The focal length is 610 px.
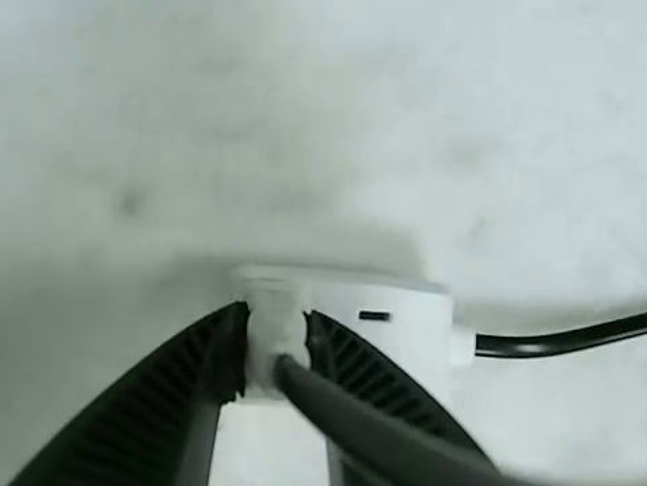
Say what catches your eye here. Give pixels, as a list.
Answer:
- socket (392,316)
- white plug (265,357)

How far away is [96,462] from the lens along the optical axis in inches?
3.51

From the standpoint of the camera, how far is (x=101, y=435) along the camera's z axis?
95 millimetres

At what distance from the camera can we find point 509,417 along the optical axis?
0.156 metres

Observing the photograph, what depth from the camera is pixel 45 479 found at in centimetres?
8.5
